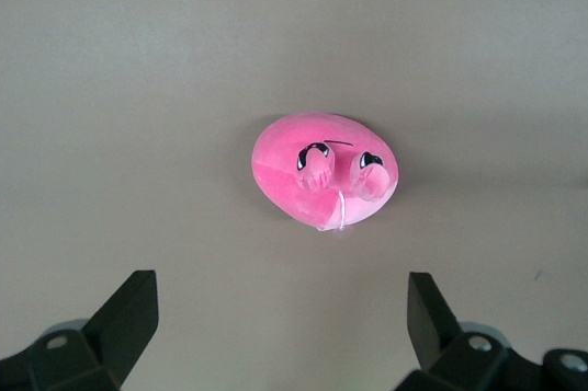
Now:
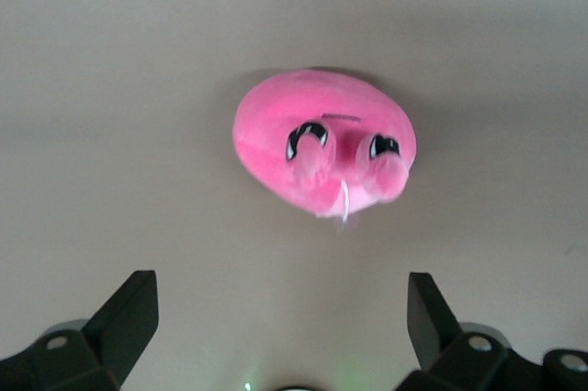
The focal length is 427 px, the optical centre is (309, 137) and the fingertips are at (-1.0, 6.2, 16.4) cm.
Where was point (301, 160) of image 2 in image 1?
[308, 166]
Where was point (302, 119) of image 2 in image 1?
[309, 142]
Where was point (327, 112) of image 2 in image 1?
[328, 139]
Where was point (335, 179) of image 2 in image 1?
[333, 189]
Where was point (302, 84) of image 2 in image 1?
[308, 119]
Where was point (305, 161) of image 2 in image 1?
[312, 166]
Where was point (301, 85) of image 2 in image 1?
[307, 120]
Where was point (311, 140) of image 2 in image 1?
[316, 151]
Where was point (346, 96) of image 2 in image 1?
[342, 128]
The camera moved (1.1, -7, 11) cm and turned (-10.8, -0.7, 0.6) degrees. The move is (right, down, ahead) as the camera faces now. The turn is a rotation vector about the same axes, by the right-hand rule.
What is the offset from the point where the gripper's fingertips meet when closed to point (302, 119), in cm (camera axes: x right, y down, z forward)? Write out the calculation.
Match in image 1: (309, 142)
Lens distortion: small
With the camera's turn undone = (309, 142) rotated by (10.8, 0.7, -0.6) degrees = (314, 61)
Shift in y = 61 - 119 = -58 px
Pixels from centre = 61 - 137 = -76 px
Depth = (focal length * move down - pixels from centre * move ahead) / shift = (427 * (-7) - (-76) * 11) / (-58) = (-2989 - (-836)) / (-58) = -2153 / (-58) = 37.1 cm
Right of the camera = (x - centre x) * depth / focal length = (302 - 309) * 37.1 / 427 = -0.6 cm
Down from the camera = (y - centre y) * depth / focal length = (119 - 137) * 37.1 / 427 = -1.6 cm
From the fingertips = (right, down, depth) - fingertips = (-0.6, -1.6, 37.1) - (-1.0, 6.2, 16.4) = (0.4, -7.8, 20.7) cm
Between the fingers? no
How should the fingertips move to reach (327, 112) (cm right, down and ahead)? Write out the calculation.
Match in image 1: (328, 139)
Lens distortion: small
With the camera's turn undone = (328, 139) rotated by (10.8, 0.7, -0.6) degrees = (333, 57)
Shift in y = 57 - 112 = -55 px
Pixels from centre = 57 - 137 = -80 px
Depth = (focal length * move down - pixels from centre * move ahead) / shift = (427 * (-7) - (-80) * 11) / (-55) = (-2989 - (-880)) / (-55) = -2109 / (-55) = 38.3 cm
Right of the camera = (x - centre x) * depth / focal length = (327 - 309) * 38.3 / 427 = 1.6 cm
Down from the camera = (y - centre y) * depth / focal length = (112 - 137) * 38.3 / 427 = -2.2 cm
From the fingertips = (right, down, depth) - fingertips = (1.6, -2.2, 38.3) - (-1.0, 6.2, 16.4) = (2.6, -8.4, 21.9) cm
Between the fingers? no
